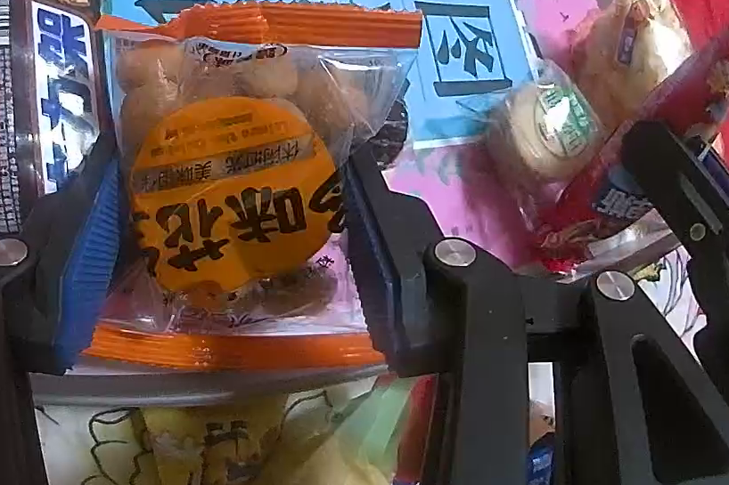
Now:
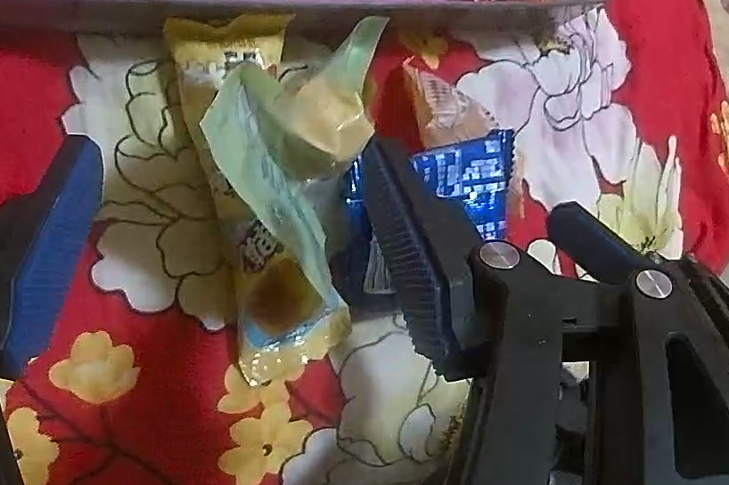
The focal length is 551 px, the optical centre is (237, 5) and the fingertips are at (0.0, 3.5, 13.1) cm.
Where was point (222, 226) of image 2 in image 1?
out of view
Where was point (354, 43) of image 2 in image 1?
[383, 389]
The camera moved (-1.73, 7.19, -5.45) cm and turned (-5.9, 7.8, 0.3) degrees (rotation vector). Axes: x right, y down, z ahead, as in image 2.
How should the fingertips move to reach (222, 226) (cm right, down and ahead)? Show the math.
Same point in image 1: out of view, so can't triangulate
Depth ≈ 15.1 cm
Right of the camera ≈ -0.4 cm
Down from the camera ≈ 6.4 cm
Offset = (right, down, depth) - fingertips = (-0.4, 6.4, 15.1) - (0.0, 3.5, 13.1) = (-0.4, 2.9, 2.0) cm
Would closing now pinch that exact spot? no
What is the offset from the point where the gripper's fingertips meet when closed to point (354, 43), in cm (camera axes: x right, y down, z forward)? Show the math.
Same point in image 1: (383, 389)
Lens distortion: too large to triangulate
Depth ≈ 17.3 cm
Right of the camera = (x - centre x) × depth / focal length = (354 - 237) × 17.3 / 551 = 3.7 cm
Down from the camera = (y - centre y) × depth / focal length = (43 - 5) × 17.3 / 551 = 1.2 cm
Offset = (right, down, depth) - fingertips = (3.7, 1.2, 17.3) - (0.0, 3.5, 13.1) = (3.7, -2.3, 4.2) cm
Would closing now pinch that exact spot? no
